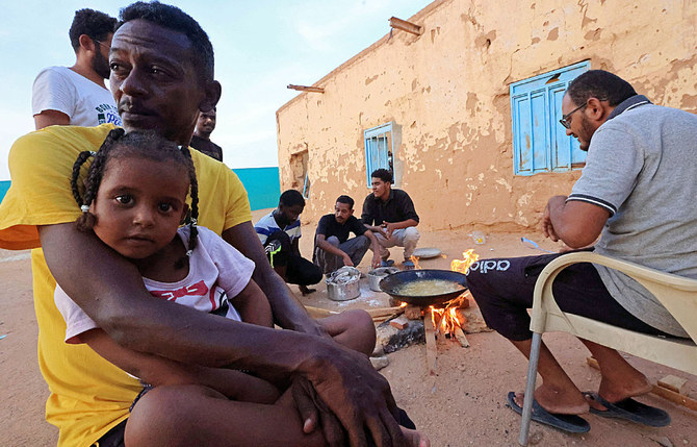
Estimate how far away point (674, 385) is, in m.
2.00
